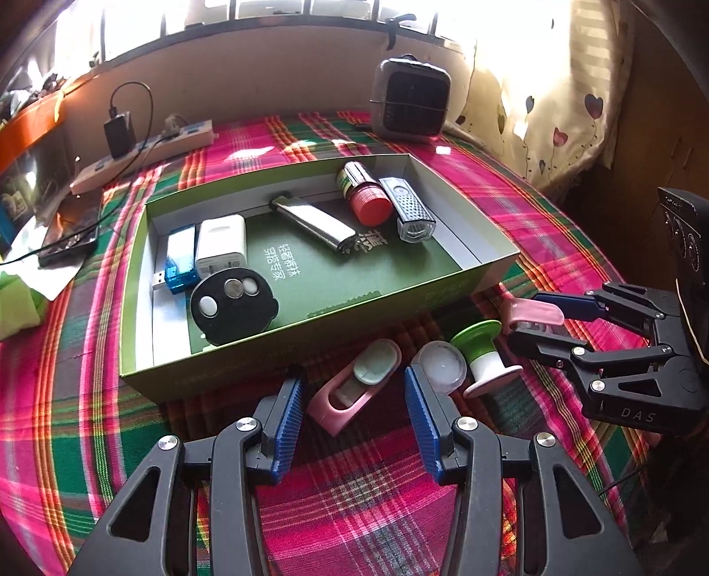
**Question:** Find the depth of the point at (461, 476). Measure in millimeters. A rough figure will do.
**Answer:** 62

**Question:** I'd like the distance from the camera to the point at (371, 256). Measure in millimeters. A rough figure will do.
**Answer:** 187

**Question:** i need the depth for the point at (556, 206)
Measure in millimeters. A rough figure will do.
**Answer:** 320

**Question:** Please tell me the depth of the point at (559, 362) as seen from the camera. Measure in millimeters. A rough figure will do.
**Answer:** 115

